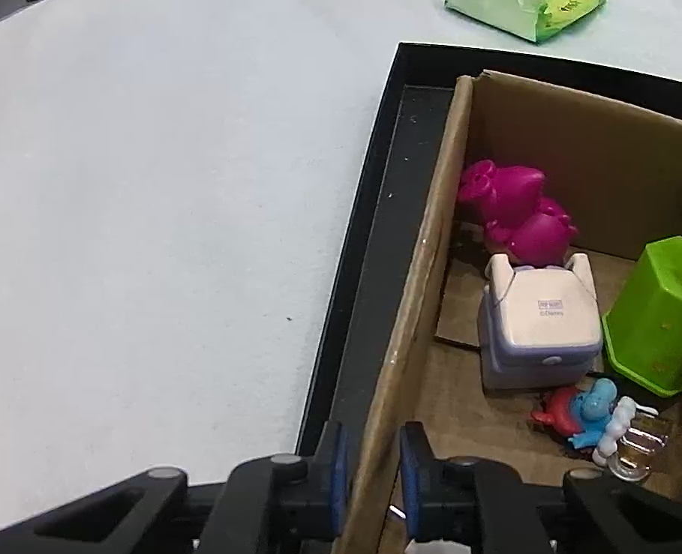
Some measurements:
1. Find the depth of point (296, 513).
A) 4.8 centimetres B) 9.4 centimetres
B)
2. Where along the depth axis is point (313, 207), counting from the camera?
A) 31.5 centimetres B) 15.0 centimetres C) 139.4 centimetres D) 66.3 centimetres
A)
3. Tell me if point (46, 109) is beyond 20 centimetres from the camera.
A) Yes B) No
A)
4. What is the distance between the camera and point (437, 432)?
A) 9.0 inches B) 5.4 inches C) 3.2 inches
A)
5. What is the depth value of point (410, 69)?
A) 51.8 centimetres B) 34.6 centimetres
B)
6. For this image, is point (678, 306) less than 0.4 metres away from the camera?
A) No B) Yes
B)
